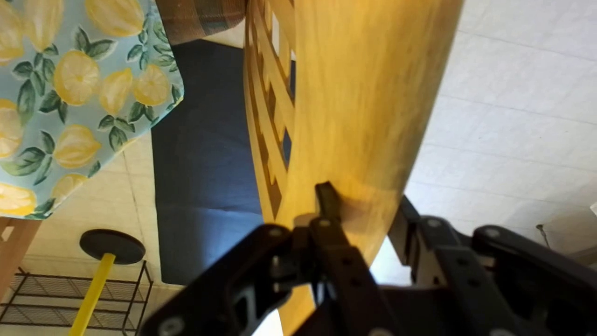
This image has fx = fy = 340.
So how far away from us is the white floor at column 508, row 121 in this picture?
approximately 1327 millimetres
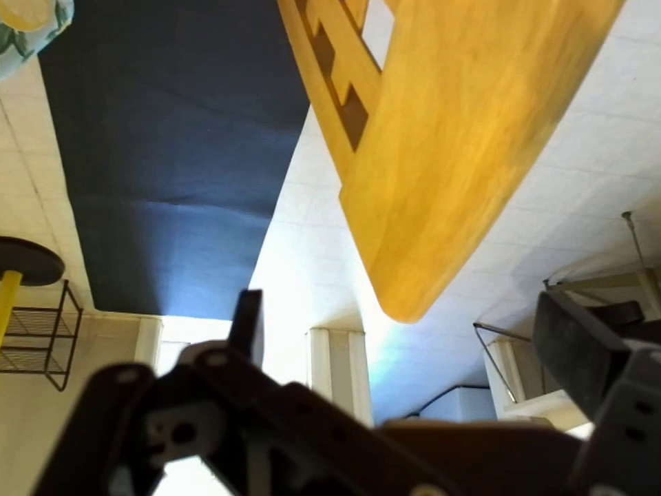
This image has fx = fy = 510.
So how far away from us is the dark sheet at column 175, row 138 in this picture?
approximately 1517 millimetres
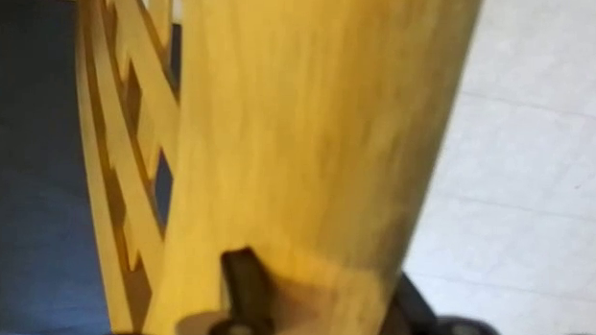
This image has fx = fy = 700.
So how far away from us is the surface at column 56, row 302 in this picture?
approximately 1596 millimetres
